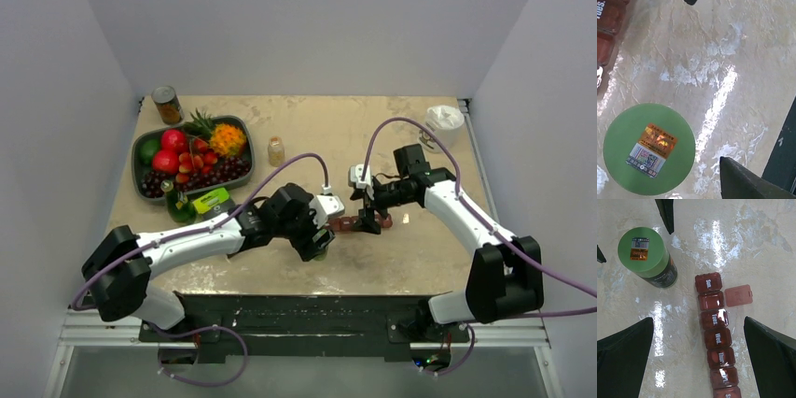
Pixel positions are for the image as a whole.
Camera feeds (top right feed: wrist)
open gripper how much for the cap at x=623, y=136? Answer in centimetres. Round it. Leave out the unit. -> 5
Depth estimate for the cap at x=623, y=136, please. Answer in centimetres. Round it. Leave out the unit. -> 14
